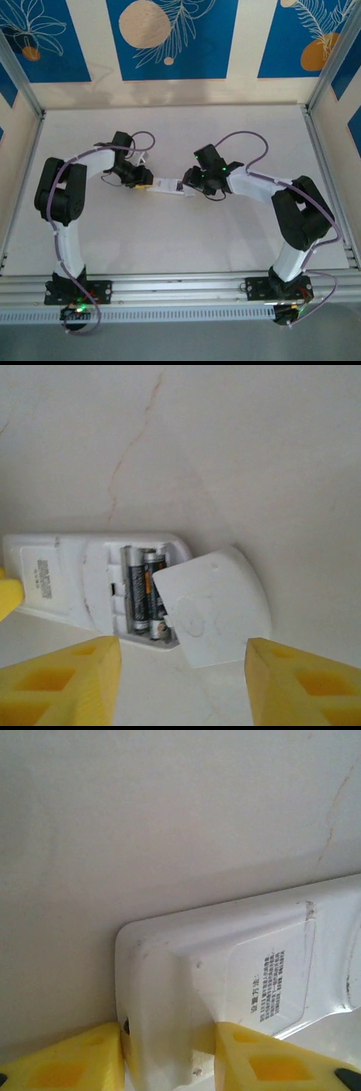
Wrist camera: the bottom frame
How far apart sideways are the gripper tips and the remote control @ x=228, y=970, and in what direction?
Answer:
right 0.6 in
